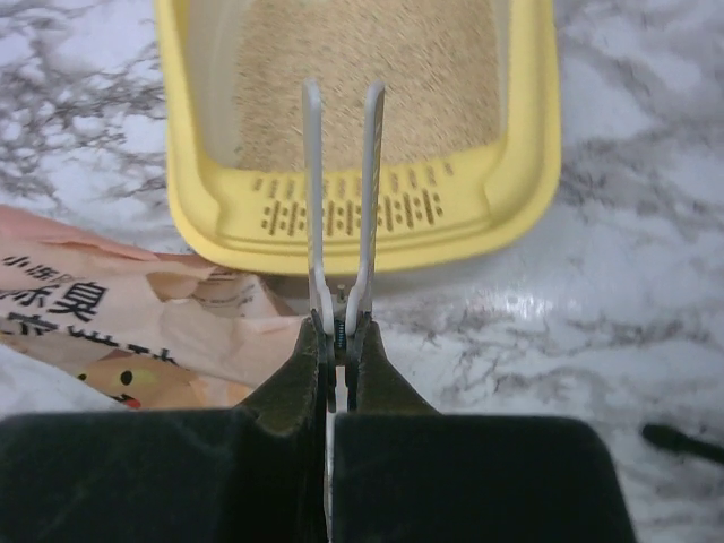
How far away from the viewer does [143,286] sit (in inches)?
9.43

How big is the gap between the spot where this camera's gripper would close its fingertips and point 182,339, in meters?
0.118

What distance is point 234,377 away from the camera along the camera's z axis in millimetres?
231

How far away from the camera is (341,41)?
39.7 centimetres

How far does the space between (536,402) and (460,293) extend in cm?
10.1

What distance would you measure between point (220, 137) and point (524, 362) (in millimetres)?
318

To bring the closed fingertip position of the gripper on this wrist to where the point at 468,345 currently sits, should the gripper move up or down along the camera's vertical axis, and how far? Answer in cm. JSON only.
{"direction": "down", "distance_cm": 3.8}

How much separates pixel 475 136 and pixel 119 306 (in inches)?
11.68

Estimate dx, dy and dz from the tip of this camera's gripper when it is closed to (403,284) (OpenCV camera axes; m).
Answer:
(0.038, -0.011, 0.223)

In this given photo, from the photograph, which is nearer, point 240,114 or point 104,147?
point 240,114

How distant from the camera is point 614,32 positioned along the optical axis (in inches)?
14.99

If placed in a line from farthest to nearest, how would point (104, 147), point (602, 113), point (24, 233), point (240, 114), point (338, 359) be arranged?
point (104, 147) → point (240, 114) → point (602, 113) → point (24, 233) → point (338, 359)

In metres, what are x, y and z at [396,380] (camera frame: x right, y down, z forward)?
(0.007, 0.023, 0.095)

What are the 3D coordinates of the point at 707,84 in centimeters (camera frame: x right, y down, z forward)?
(28.1, -15.6, 36.1)

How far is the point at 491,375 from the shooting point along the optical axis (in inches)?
13.69

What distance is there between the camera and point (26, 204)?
44.5 centimetres

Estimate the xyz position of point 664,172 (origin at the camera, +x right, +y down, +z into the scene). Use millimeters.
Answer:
(242, -82, 354)

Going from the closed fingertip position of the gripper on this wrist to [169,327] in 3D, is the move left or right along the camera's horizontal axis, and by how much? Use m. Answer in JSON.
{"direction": "left", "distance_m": 0.094}

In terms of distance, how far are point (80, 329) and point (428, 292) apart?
24.4cm

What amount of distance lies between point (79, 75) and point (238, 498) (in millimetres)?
563

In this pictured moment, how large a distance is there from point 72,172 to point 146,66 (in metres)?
0.132

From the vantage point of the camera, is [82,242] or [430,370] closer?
[82,242]

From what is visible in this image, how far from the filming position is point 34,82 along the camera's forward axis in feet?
1.543

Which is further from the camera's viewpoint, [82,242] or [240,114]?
[240,114]

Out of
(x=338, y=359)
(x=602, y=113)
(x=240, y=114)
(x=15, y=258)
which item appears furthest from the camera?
(x=240, y=114)

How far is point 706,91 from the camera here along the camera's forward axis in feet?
1.181

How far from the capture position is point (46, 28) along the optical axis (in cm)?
48.0
